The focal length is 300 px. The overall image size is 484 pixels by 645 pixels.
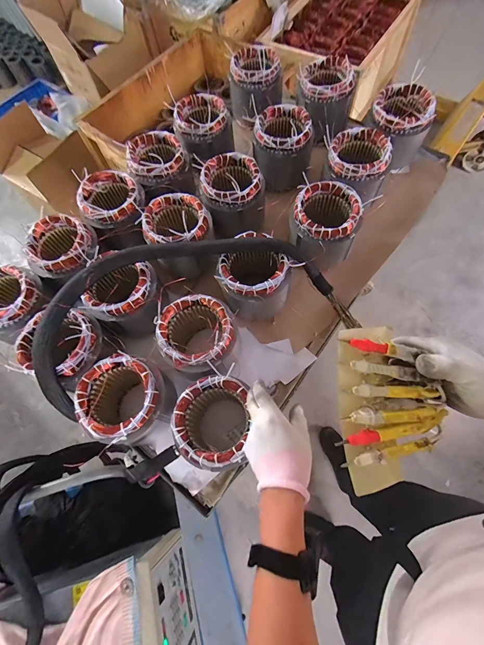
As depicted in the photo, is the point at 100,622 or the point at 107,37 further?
the point at 107,37

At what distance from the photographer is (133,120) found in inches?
64.73

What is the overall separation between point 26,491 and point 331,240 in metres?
0.794

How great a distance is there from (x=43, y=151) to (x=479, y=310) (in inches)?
105.44

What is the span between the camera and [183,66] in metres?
1.769

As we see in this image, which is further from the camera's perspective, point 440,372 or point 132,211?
point 132,211

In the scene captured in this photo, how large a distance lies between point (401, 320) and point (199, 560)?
1514mm

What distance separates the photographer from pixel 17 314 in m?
0.622

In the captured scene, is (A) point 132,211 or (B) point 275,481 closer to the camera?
(B) point 275,481

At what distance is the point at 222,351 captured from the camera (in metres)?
0.543

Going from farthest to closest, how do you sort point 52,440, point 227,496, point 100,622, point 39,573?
1. point 52,440
2. point 227,496
3. point 39,573
4. point 100,622

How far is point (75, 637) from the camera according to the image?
0.457 metres

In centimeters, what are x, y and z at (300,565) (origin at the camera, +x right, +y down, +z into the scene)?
(6.4, 26.9, 33.1)

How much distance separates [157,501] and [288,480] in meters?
0.619

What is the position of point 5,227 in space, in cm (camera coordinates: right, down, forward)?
(-169.6, -68.2, 215.3)

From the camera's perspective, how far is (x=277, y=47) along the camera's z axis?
165.6cm

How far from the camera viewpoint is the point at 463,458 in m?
1.342

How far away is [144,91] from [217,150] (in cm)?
119.3

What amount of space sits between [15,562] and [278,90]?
1281 millimetres

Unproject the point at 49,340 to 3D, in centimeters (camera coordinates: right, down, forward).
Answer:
(-34.0, 3.3, 52.8)

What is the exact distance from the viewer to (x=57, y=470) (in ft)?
2.422

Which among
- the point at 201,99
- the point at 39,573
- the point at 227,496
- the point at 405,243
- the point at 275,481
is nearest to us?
the point at 275,481

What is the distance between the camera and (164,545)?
0.592 m
